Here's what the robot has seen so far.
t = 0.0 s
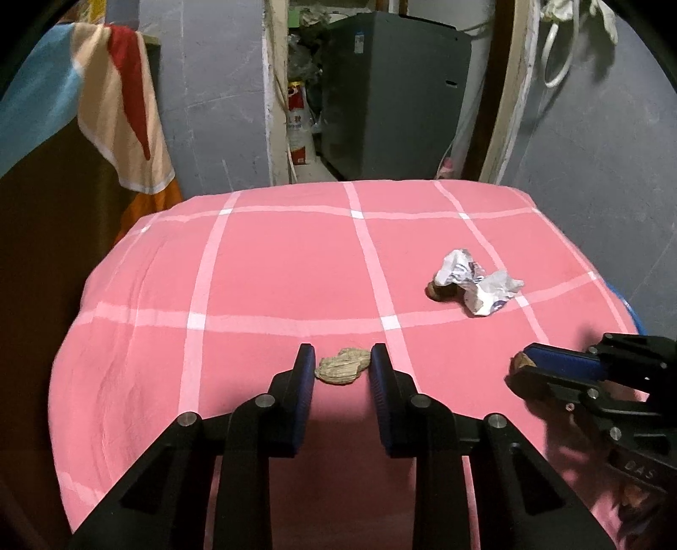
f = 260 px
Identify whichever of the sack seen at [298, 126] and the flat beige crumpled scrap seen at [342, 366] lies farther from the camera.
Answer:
the sack
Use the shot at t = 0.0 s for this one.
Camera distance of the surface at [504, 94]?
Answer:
roughly 21.0 inches
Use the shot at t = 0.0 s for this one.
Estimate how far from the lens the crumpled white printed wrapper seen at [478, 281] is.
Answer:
roughly 5.6 inches
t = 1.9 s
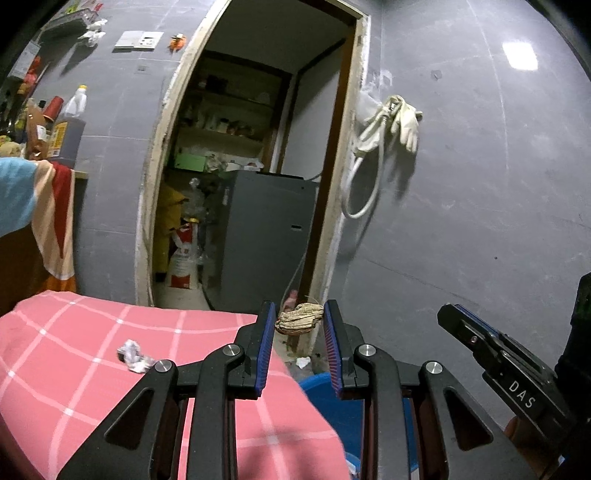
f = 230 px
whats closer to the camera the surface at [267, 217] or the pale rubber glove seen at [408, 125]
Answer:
the pale rubber glove seen at [408, 125]
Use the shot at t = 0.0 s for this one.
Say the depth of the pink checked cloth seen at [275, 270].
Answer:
roughly 6.0 inches
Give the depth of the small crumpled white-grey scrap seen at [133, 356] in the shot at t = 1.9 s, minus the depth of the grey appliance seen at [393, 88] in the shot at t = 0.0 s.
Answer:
-21.5 inches
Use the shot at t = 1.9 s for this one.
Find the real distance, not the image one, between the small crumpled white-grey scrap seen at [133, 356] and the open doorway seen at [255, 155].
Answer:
roughly 79.7 inches
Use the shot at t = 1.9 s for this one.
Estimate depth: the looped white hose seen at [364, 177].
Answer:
roughly 35.3 inches
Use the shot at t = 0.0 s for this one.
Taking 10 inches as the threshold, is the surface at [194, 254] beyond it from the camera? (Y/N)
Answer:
N
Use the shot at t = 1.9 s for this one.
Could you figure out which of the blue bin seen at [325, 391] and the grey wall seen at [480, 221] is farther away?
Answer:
the grey wall
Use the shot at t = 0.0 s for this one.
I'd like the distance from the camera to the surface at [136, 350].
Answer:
roughly 3.9 inches
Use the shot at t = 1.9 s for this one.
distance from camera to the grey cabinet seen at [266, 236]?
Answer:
roughly 47.2 inches
